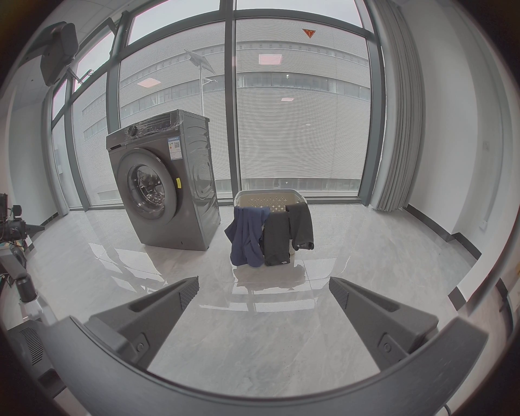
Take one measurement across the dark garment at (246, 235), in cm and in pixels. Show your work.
Actual span ≈ 17.7 cm
Endpoints: (225, 233), (260, 237)
Apparent span = √((260 - 225)² + (237 - 233)²) = 35 px
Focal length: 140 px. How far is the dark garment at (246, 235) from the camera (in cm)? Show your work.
Distance from the camera = focal length · actual span / apparent span = 140 · 17.7 / 35 = 70.8 cm
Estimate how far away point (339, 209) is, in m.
1.357
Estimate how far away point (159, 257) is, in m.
0.808
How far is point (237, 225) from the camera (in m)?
0.676
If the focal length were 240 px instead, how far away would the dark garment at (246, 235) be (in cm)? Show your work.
Distance from the camera = focal length · actual span / apparent span = 240 · 17.7 / 35 = 121.4 cm
